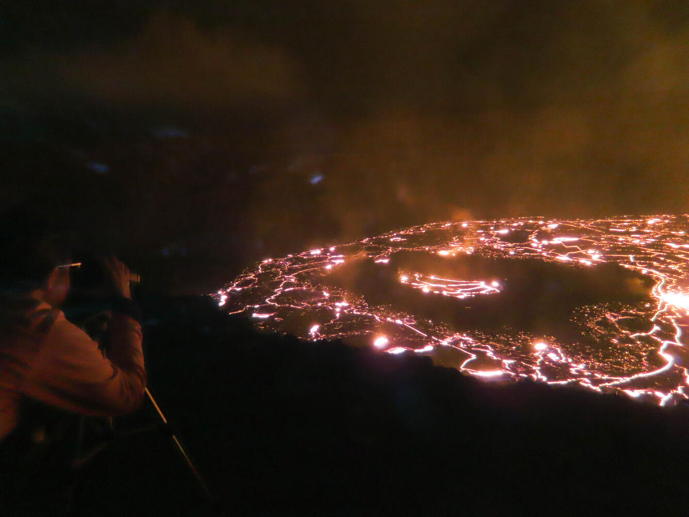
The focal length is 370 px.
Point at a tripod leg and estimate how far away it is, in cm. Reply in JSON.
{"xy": [182, 451], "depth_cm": 118.3}
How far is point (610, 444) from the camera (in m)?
1.33
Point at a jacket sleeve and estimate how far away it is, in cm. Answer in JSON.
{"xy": [89, 369], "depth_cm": 83.4}
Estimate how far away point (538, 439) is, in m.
1.34
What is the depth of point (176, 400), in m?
1.59
